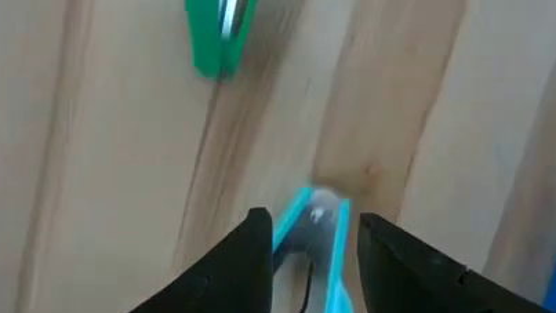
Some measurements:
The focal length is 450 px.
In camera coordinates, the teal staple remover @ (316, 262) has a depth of 17.2 cm.
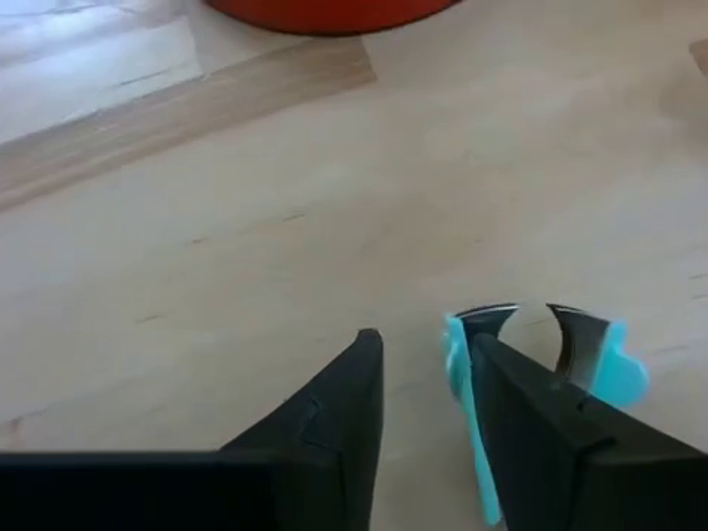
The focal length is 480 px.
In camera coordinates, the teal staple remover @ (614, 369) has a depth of 12.3 cm.
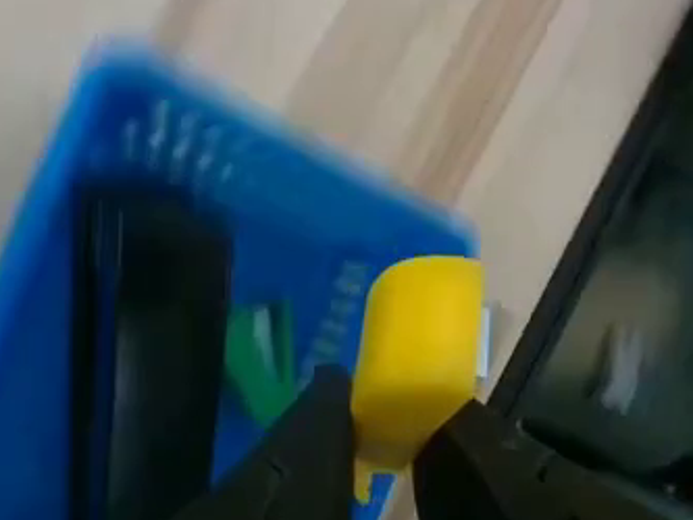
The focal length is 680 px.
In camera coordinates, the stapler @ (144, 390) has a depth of 16.4 cm.
